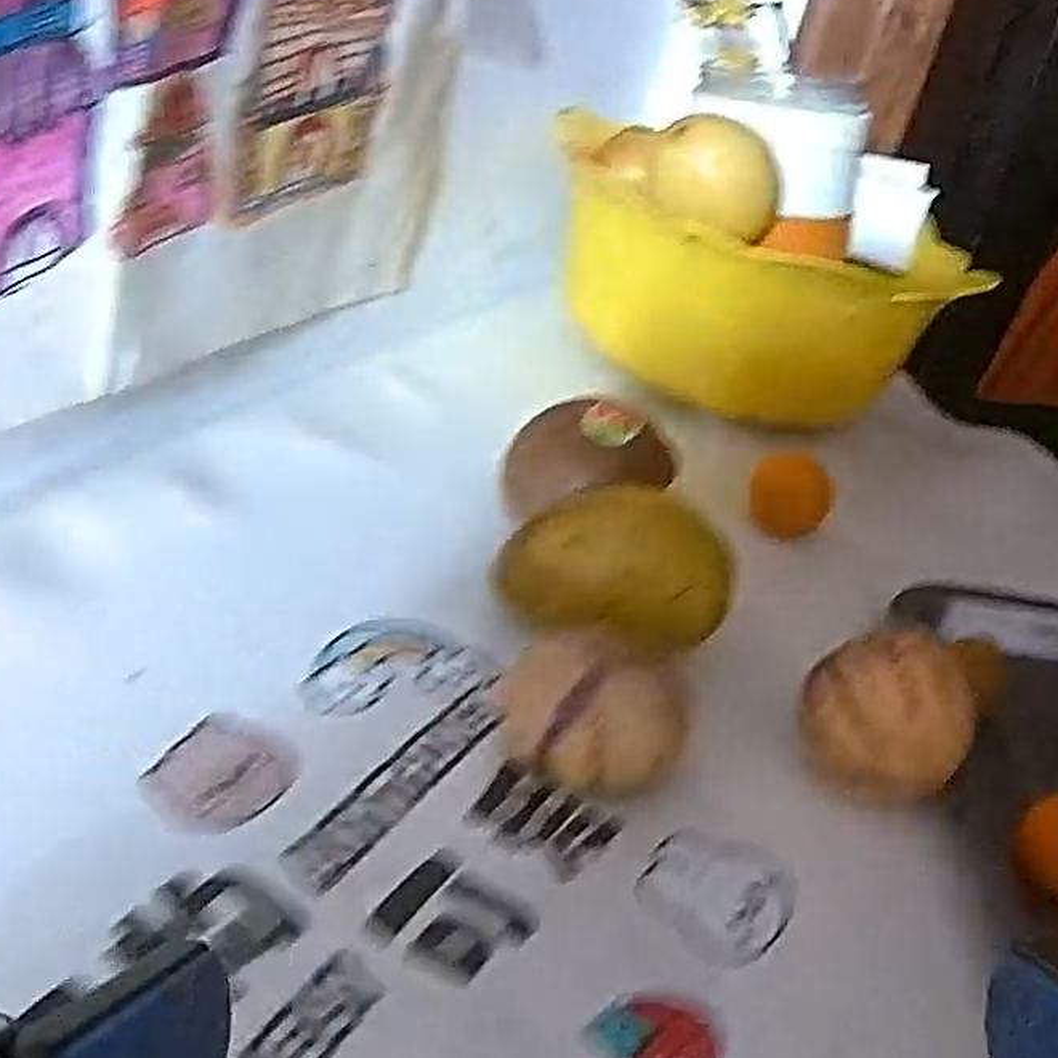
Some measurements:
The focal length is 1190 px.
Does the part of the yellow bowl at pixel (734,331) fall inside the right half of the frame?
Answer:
Yes
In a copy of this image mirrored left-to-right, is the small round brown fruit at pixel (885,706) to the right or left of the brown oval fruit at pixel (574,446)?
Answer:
Left
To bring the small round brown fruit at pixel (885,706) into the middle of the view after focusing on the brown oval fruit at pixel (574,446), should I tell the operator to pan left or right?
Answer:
Right
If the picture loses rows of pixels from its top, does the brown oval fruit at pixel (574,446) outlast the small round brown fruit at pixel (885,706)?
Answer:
No
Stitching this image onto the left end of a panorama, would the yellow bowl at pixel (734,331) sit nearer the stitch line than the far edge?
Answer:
Yes
